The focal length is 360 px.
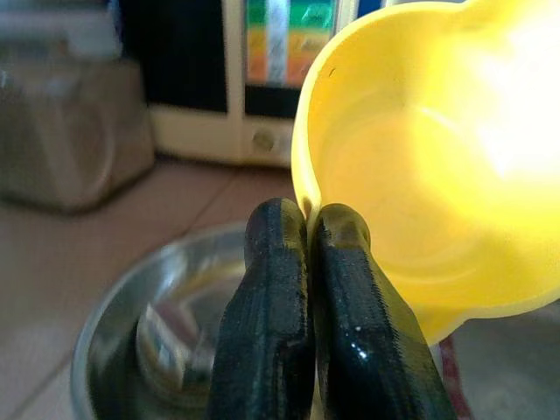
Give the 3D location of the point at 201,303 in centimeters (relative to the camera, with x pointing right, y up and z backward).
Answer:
(-4.5, -5.1, -19.3)

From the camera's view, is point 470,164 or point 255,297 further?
point 470,164

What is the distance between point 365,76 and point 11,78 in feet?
0.751

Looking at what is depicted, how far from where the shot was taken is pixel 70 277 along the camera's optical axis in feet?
0.774

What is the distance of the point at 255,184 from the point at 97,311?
0.206 m

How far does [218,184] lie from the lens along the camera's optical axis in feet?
1.146

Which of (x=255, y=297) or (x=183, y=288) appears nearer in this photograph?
(x=255, y=297)

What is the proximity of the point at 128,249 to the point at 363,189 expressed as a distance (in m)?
0.190

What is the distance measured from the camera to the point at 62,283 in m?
0.231

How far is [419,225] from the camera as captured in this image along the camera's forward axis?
15.6 centimetres

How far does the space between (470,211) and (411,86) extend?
0.063 metres

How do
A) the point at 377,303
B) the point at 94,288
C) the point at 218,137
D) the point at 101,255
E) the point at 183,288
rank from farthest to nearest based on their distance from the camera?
the point at 218,137 → the point at 101,255 → the point at 94,288 → the point at 183,288 → the point at 377,303

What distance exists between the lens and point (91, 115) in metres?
0.264

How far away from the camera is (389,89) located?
0.162 meters

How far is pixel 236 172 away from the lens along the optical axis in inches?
14.48

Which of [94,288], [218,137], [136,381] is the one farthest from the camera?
[218,137]

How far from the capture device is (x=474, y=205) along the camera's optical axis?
0.517 feet

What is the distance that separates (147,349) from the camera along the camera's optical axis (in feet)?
0.550

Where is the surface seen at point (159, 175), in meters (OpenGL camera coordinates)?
(-0.126, 0.035, -0.359)

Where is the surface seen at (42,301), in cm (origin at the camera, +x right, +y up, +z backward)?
(-15.0, -5.7, -21.7)

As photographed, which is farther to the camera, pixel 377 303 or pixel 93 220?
pixel 93 220

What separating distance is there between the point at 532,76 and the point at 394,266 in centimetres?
9.9

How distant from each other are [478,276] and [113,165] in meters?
0.278
